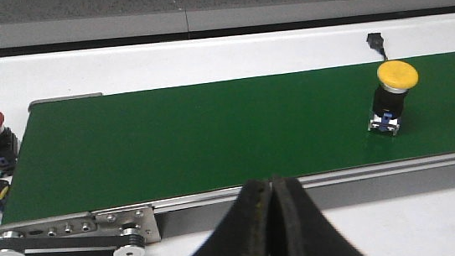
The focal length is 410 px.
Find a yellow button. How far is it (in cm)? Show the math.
Position in the image: (395, 73)
Edges: (378, 74), (417, 74)
Span in pixels = 417 - 378 = 39 px
Real span ≈ 3.5 cm
Depth = focal length × real span / span in pixels = 410 × 3.5 / 39 = 36.8 cm
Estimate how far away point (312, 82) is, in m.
0.49
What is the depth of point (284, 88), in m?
0.48
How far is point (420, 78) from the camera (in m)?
0.49
